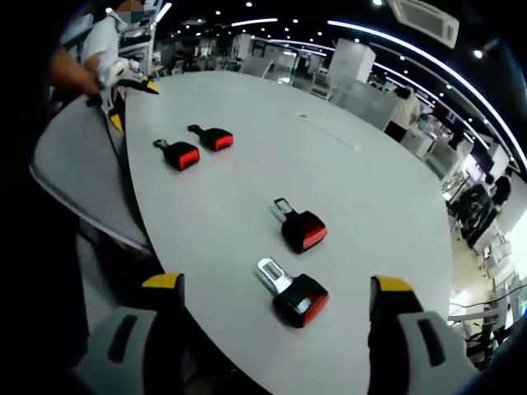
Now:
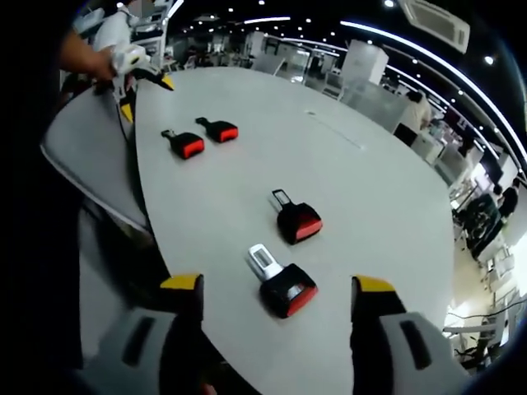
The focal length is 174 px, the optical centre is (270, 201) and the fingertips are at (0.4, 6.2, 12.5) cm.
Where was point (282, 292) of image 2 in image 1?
[295, 304]
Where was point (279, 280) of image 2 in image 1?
[291, 291]
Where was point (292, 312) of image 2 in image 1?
[307, 321]
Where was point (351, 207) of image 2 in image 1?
[351, 211]
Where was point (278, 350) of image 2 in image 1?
[295, 358]
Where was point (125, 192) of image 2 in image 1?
[120, 208]
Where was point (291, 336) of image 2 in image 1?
[306, 344]
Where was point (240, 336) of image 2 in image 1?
[257, 349]
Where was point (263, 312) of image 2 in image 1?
[277, 323]
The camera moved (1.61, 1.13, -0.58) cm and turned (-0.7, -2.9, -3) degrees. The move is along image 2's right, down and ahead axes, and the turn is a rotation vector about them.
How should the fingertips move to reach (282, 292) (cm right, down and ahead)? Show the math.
Same point in image 1: (295, 304)
Lens distortion: too large to triangulate
Estimated depth ~ 15.8 cm
Right of the camera ~ 1.2 cm
Down from the camera ~ 9.2 cm
Offset = (right, down, depth) - fingertips = (1.2, 9.2, 15.8) - (0.4, 6.2, 12.5) = (0.8, 3.0, 3.3) cm
Between the fingers? no
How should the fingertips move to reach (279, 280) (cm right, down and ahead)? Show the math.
Same point in image 1: (291, 291)
Lens distortion: too large to triangulate
Estimated depth ~ 16.9 cm
Right of the camera ~ 1.0 cm
Down from the camera ~ 8.3 cm
Offset = (right, down, depth) - fingertips = (1.0, 8.3, 16.9) - (0.4, 6.2, 12.5) = (0.6, 2.1, 4.4) cm
Between the fingers? no
